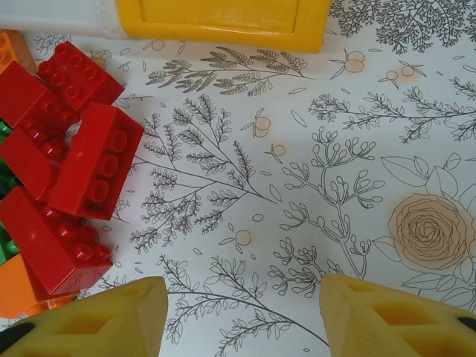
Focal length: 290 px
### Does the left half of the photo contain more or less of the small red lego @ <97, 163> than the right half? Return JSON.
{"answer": "more"}

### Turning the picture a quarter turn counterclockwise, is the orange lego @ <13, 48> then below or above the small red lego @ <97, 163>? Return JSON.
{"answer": "below"}

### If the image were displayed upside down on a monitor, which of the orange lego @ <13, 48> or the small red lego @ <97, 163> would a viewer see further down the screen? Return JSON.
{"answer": "the orange lego"}

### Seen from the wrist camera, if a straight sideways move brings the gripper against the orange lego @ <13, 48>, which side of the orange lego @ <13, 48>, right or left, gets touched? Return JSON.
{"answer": "right"}

